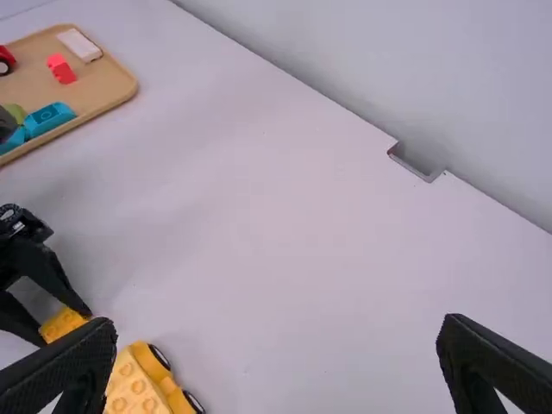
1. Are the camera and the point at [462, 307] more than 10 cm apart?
Yes.
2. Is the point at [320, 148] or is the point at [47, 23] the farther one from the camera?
In this photo, of the point at [320, 148] and the point at [47, 23], the more distant one is the point at [47, 23].
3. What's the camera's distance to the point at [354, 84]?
From where the picture was taken, the point at [354, 84] is about 45.8 cm away.
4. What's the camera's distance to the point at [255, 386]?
By my estimate, the point at [255, 386] is 27.6 cm from the camera.
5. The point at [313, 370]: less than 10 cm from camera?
No.
